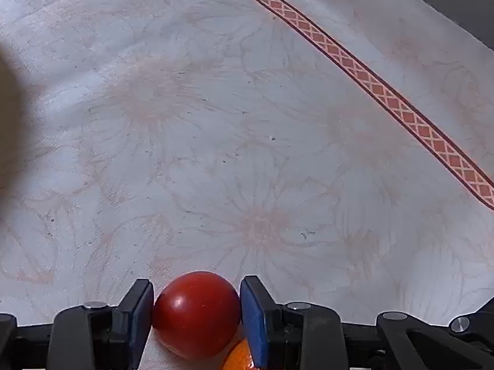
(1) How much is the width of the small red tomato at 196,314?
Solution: 32 mm.
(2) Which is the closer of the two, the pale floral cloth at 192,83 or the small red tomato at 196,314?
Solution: The small red tomato.
